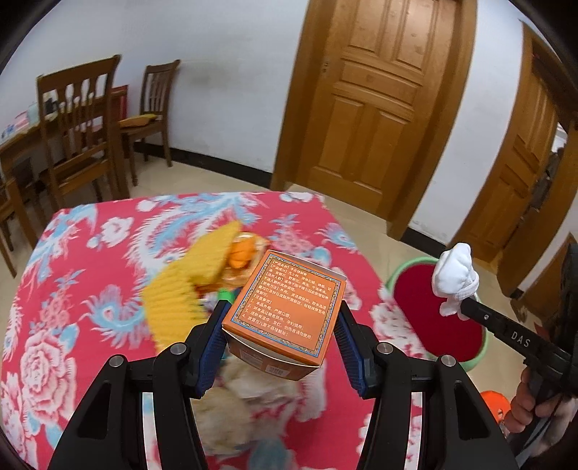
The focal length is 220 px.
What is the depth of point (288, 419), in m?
0.15
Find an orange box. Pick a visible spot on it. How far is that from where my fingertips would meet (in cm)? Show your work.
Where the fingertips would meet: pixel (283, 306), depth ≈ 13.1 cm
Orange box: pixel (277, 327), depth ≈ 8.6 cm
Ahead = object depth − fingertip depth = 8.6 − 13.1 = -4.5 cm
Right of the fingertips ≈ -0.2 cm
Down from the fingertips ≈ -0.3 cm
Straight-line distance = √(ahead² + right² + down²) = √((-4.5)² + (-0.2)² + (-0.3)²) = 4.5 cm
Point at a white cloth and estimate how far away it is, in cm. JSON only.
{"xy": [454, 280], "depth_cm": 16.4}
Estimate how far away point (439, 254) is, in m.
1.32
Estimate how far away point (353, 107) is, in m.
1.20
